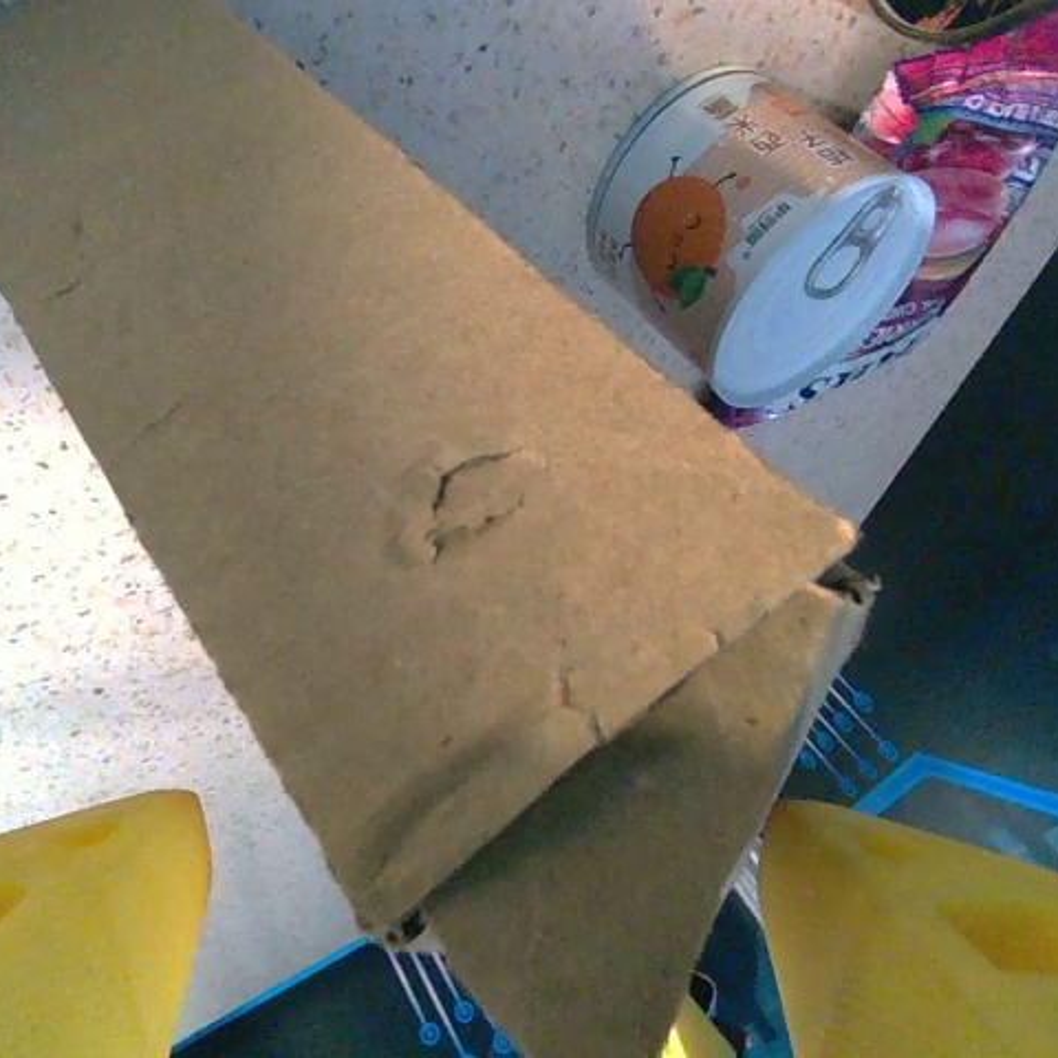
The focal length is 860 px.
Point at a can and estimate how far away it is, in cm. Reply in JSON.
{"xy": [759, 232], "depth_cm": 21.4}
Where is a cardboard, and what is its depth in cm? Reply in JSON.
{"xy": [450, 538], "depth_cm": 8.4}
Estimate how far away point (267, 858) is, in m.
0.50
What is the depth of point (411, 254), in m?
0.10
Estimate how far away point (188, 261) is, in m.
0.11
